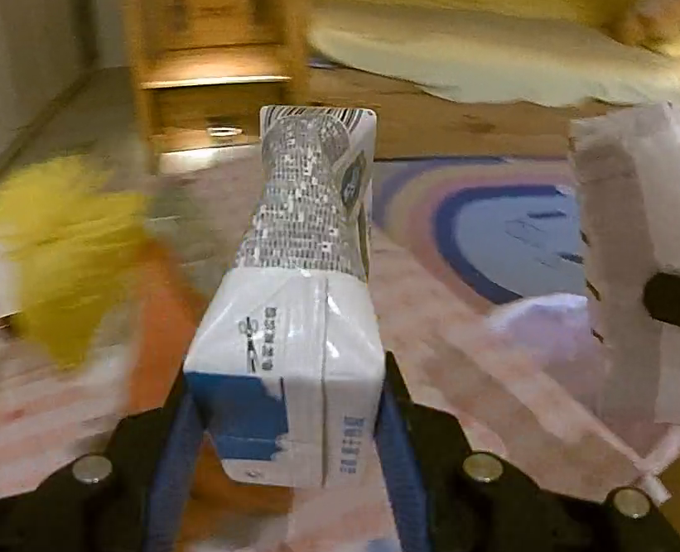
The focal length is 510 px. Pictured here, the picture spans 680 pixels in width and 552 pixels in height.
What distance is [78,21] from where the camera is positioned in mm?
2061

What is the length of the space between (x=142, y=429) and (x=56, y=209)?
162 millimetres

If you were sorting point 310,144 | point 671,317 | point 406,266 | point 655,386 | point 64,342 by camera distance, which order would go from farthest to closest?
point 406,266, point 64,342, point 655,386, point 671,317, point 310,144

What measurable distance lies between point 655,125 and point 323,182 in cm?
12.4

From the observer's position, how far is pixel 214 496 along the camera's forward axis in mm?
216

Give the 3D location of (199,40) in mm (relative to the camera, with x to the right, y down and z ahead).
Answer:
(-458, -789, 1527)

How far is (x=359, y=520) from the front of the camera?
0.231m

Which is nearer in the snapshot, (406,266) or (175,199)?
(175,199)

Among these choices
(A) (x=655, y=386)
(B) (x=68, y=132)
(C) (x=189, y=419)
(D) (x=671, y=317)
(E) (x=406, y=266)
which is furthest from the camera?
(B) (x=68, y=132)

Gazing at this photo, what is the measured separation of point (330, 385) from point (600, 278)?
0.491 ft

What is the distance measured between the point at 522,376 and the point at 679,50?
2.071m

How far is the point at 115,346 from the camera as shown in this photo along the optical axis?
0.731 feet

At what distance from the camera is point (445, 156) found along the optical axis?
1505 mm

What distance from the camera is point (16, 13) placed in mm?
1464

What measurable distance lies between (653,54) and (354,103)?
1.318m

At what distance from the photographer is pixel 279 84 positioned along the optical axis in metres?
1.439

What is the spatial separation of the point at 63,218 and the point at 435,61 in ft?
4.225

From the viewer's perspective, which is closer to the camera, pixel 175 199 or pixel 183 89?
pixel 175 199

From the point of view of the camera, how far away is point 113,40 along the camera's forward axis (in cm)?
238.9

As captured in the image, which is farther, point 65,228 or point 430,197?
point 430,197

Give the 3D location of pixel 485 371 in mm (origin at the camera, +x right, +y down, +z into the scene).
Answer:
(93, 60, 312)

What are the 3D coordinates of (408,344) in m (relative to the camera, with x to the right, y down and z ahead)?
(0.045, 0.045, 0.329)

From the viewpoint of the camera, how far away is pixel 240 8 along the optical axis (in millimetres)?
1486
